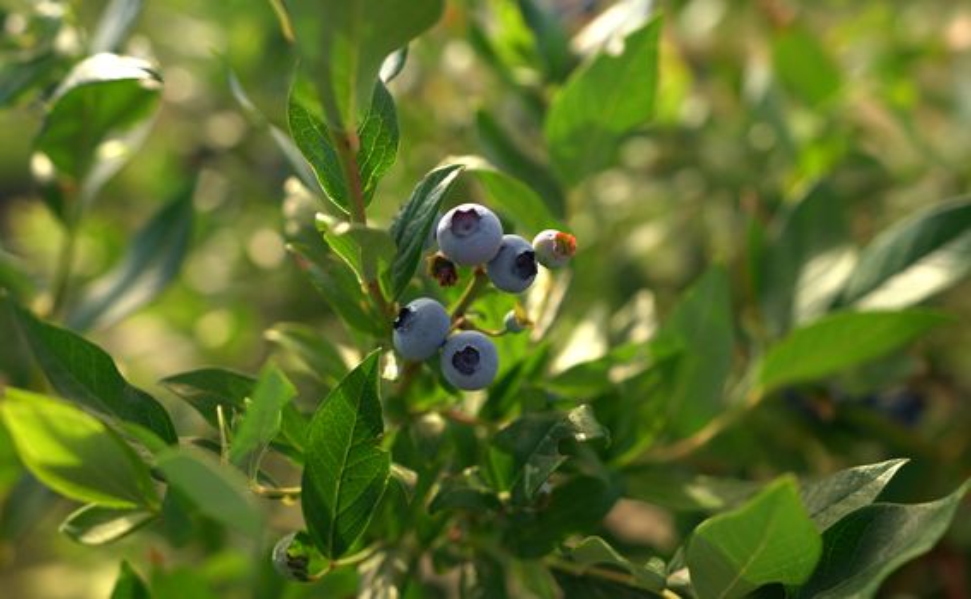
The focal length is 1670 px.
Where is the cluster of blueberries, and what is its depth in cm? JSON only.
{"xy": [504, 274], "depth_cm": 34.5}
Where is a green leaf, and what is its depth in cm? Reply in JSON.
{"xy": [345, 461], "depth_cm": 34.8}
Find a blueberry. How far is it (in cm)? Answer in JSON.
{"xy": [470, 235], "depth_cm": 34.0}
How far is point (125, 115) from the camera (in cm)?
47.7
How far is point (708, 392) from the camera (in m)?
0.46
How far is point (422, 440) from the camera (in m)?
0.39
